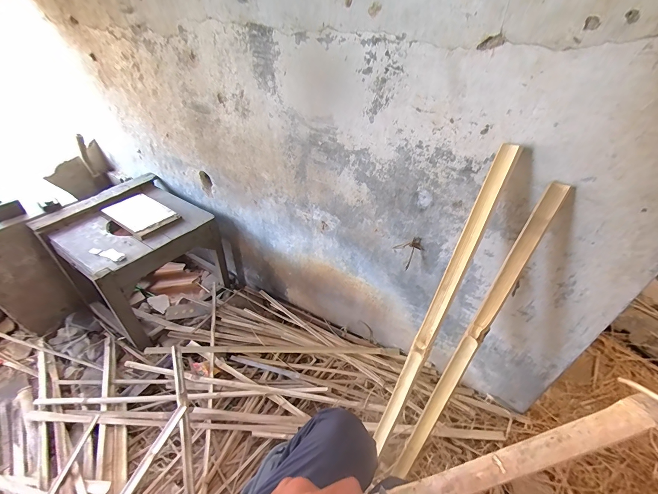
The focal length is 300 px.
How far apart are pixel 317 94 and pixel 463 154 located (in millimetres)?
346

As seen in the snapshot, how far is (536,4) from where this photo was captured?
1.384 ft

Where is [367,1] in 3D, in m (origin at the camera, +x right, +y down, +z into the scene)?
(0.068, -0.434, 0.524)

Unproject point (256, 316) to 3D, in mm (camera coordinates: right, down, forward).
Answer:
(-283, 273, 1163)

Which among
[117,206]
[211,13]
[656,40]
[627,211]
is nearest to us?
[656,40]

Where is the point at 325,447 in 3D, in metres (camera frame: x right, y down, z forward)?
(-0.005, 0.299, 0.440)

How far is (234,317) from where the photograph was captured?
1.154 metres

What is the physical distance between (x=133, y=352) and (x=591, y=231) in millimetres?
1322

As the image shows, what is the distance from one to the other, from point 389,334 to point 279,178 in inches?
25.08

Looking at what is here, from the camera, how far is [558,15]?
1.368 feet

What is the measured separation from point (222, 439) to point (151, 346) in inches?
16.52

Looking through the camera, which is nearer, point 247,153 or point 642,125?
point 642,125

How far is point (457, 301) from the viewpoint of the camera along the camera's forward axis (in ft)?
2.585

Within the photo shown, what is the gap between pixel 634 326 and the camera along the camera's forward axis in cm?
113.9

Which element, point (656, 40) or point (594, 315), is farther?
point (594, 315)

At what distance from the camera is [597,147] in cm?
47.6

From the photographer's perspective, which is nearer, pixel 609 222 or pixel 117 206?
pixel 609 222

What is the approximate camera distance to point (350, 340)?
1091 mm

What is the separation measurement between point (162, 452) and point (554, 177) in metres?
1.164

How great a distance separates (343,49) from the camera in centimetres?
59.2

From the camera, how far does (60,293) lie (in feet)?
3.352

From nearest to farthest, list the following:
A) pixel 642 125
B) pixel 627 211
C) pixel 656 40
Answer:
pixel 656 40
pixel 642 125
pixel 627 211

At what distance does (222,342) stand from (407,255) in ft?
2.413
